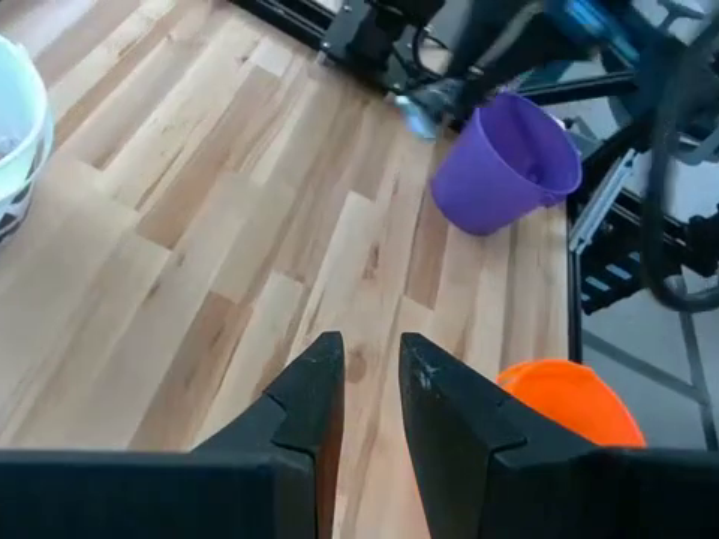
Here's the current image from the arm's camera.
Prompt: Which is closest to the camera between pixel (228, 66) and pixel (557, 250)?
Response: pixel (228, 66)

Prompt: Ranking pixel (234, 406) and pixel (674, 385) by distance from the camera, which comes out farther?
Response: pixel (674, 385)

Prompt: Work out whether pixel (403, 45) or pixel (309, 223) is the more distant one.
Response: pixel (403, 45)

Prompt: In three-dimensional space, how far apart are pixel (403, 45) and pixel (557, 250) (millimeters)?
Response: roughly 354 mm

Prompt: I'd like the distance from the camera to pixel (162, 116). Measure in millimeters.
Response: roughly 492 mm

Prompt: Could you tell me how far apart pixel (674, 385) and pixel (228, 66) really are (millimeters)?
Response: roughly 2150 mm

